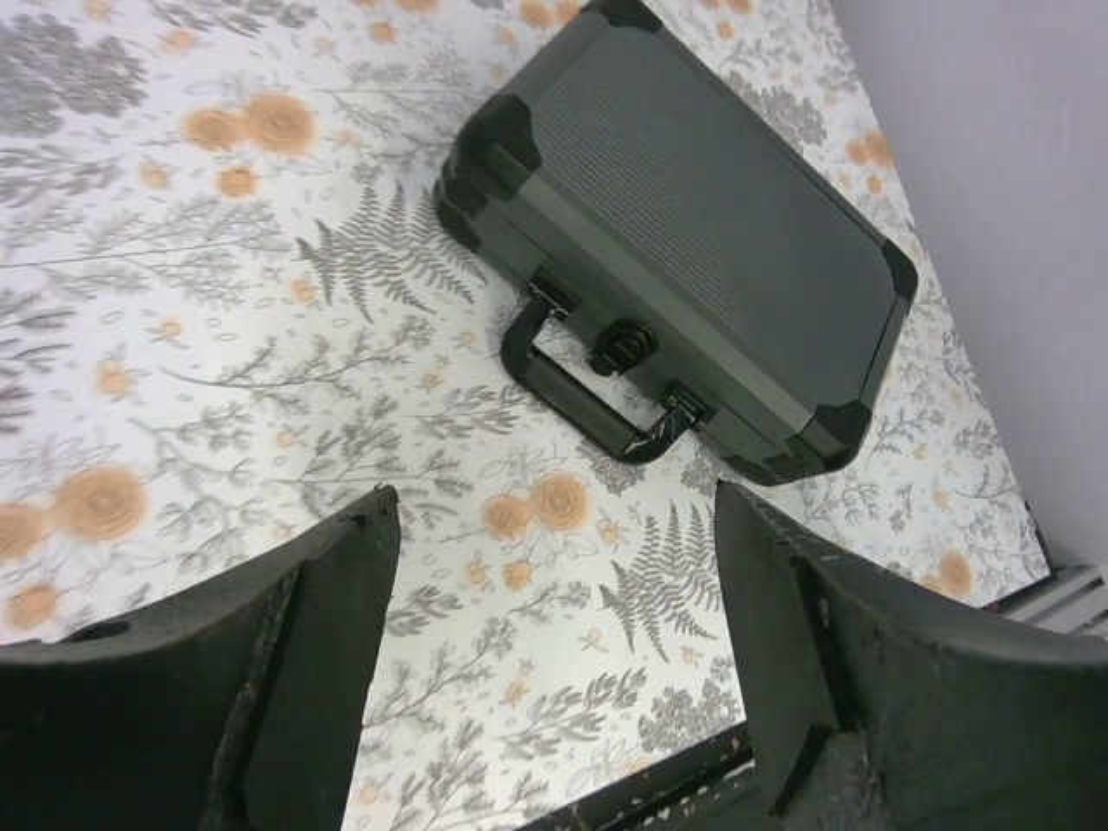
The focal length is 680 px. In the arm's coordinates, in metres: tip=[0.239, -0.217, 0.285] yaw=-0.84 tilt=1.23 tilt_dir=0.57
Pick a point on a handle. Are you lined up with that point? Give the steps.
Handle: at (632, 445)
Going straight down, the gripper lands at: (359, 595)
Offset right in the picture: about 0.171 m
Offset up in the picture: about 0.103 m
Picture right, in the arm's axes = (cos(yaw), sin(yaw)) = (cos(-0.84), sin(-0.84)) = (0.667, -0.745)
Picture up, in the arm's axes = (-sin(yaw), cos(yaw)) = (0.745, 0.667)
Move = offset right * picture right + offset up * picture up = 0.171 * (0.667, -0.745) + 0.103 * (0.745, 0.667) = (0.191, -0.059) m
New position = tip + move = (0.239, -0.217) + (0.191, -0.059) = (0.430, -0.276) m
Distance to move = sqrt(0.191^2 + (-0.059)^2) = 0.200 m
Lined up (within 0.02 m)? 0.200 >= 0.02, so no
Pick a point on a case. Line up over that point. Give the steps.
Case: at (660, 224)
Going straight down, the gripper lands at: (359, 595)
Offset right in the picture: about 0.151 m
Offset up in the picture: about 0.226 m
Picture right, in the arm's axes = (cos(yaw), sin(yaw)) = (cos(-0.84), sin(-0.84)) = (0.667, -0.745)
Picture up, in the arm's axes = (-sin(yaw), cos(yaw)) = (0.745, 0.667)
Move = offset right * picture right + offset up * picture up = 0.151 * (0.667, -0.745) + 0.226 * (0.745, 0.667) = (0.269, 0.038) m
New position = tip + move = (0.239, -0.217) + (0.269, 0.038) = (0.508, -0.179) m
Distance to move = sqrt(0.269^2 + 0.038^2) = 0.272 m
Lined up already (within 0.02 m)? 0.272 >= 0.02, so no
